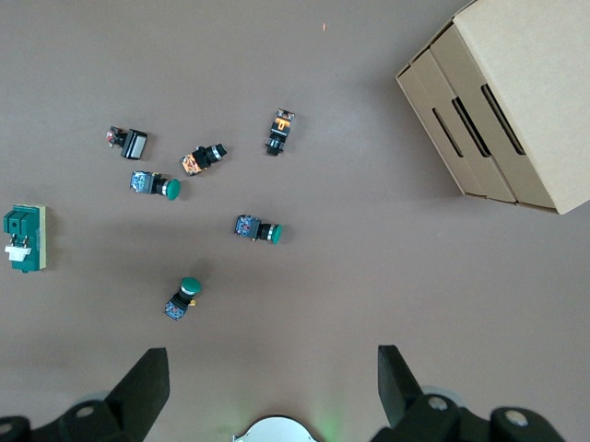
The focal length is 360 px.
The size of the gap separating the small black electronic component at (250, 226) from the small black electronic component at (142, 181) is 11.4 centimeters.
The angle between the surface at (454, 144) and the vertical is 1 degree.
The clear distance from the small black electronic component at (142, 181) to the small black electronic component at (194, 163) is 2.3 centimeters.
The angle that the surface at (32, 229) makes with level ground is 77 degrees.
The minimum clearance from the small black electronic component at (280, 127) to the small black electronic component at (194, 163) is 7.0 centimeters.
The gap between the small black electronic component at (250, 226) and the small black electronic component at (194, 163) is 9.8 centimeters.
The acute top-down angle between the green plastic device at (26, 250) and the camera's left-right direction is 84 degrees.
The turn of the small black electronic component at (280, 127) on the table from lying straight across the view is 68 degrees.
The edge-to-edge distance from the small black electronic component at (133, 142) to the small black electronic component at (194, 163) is 7.2 centimeters.
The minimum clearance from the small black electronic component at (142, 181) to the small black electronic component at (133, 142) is 2.0 centimeters.
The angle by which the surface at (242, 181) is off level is 0 degrees.
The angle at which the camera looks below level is 81 degrees.
